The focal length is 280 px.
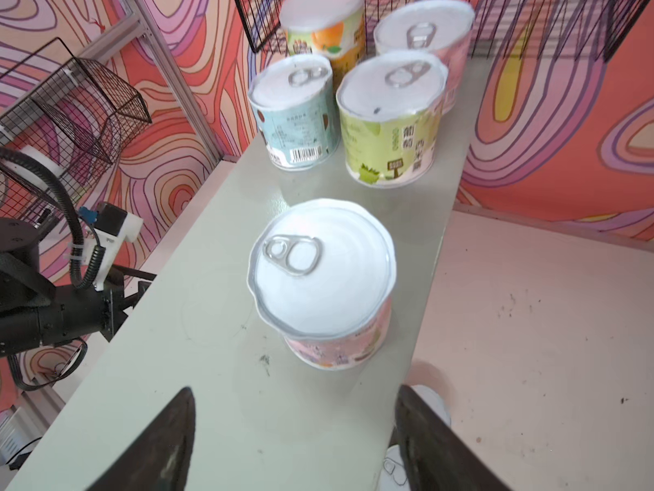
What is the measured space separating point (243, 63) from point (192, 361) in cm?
64.1

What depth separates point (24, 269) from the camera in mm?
203

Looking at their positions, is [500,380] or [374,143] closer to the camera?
[374,143]

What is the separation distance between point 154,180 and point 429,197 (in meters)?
0.771

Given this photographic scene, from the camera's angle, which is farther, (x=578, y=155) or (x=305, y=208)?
(x=578, y=155)

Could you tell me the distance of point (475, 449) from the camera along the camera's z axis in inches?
16.89

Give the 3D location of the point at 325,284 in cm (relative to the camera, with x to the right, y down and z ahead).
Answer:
(-0.2, 1.8, 13.4)

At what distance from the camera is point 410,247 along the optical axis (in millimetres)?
207

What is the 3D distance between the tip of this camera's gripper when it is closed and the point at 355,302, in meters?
0.050

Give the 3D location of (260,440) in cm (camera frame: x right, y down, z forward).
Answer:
(-3.9, 10.6, 15.7)

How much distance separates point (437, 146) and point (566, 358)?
0.425m

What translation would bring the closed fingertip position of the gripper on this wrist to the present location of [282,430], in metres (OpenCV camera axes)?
(-0.012, 0.050, 0.065)

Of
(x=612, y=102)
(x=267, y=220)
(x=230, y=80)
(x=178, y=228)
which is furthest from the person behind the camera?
(x=178, y=228)

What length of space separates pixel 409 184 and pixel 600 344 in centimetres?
46.4

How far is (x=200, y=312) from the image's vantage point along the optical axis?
0.666 feet

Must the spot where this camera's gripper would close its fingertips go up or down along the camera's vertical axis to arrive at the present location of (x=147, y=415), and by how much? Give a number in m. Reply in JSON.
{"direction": "down", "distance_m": 0.057}

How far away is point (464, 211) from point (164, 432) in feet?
2.229

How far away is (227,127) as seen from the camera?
0.791 meters

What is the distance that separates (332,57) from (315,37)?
2.2cm

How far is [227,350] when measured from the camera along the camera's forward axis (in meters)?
0.186

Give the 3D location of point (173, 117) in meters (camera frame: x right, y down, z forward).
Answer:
(-0.439, -0.342, 0.729)

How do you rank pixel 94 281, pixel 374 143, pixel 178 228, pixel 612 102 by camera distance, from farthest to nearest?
pixel 178 228
pixel 612 102
pixel 94 281
pixel 374 143

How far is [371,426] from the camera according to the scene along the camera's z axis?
0.155m

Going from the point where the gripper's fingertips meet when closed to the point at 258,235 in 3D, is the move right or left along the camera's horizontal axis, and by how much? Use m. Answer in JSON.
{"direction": "left", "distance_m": 0.047}

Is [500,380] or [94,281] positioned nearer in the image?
[94,281]

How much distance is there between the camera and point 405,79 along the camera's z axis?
0.207 metres

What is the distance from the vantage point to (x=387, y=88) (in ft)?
0.677
